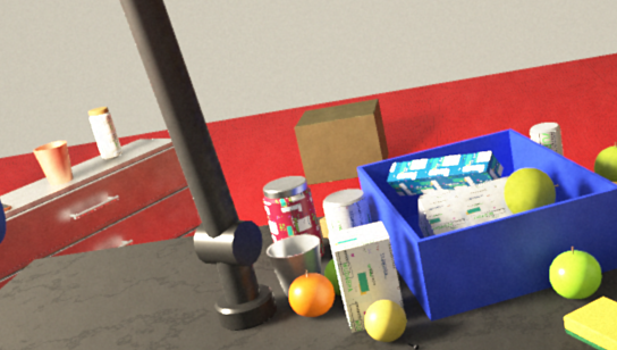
<question>Work out how far pixel (374, 191) is from the camera's viewpoint. Report lengths in centimeters. Reply in plain English.</question>
<answer>Pixel (374, 191) sits about 125.4 centimeters away.</answer>
<question>Which one is closer up, the cup at (297, 263) or pixel (264, 239)? Reply in plain English.</question>
<answer>That would be the cup at (297, 263).</answer>
<question>Measure the straight-line distance from the cup at (297, 263) to the box at (444, 173). Report lengths in centimeters. Reply in plain English.</question>
<answer>28.6 centimeters</answer>
